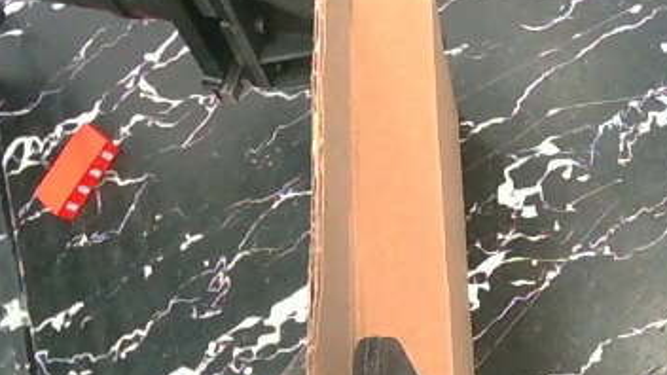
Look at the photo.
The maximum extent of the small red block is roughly 2.3 inches.
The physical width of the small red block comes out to 1.3 inches.
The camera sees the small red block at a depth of 18.8 inches.
